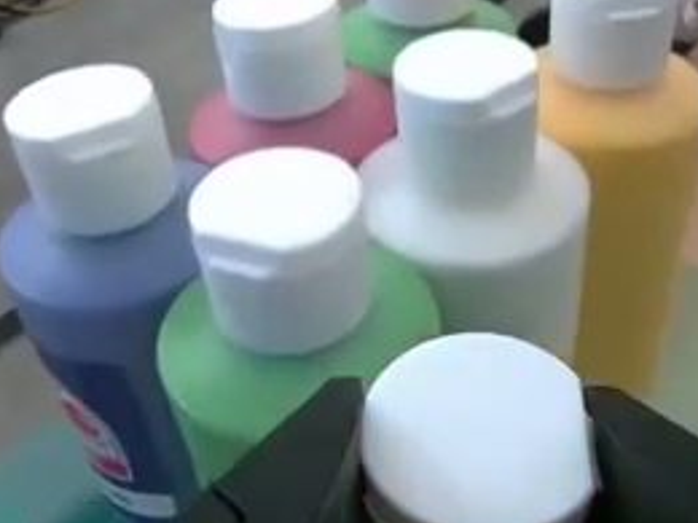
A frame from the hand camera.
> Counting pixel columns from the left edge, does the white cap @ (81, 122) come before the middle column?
yes
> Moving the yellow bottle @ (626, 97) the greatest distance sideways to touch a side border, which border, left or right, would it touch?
left
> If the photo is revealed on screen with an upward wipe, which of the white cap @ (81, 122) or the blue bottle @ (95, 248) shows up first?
the blue bottle
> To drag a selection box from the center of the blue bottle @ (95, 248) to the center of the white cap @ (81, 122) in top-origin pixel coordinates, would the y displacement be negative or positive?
negative
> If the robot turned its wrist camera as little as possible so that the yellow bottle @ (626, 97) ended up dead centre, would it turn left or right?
right
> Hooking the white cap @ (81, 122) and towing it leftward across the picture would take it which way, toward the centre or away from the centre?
away from the centre
